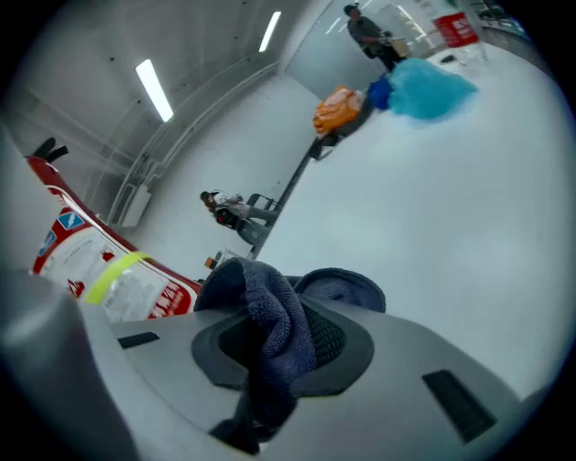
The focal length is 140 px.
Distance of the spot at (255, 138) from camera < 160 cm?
no
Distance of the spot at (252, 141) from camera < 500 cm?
yes
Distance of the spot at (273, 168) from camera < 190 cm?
no
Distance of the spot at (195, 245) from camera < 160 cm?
no
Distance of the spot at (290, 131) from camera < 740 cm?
yes
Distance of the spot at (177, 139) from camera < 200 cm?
no
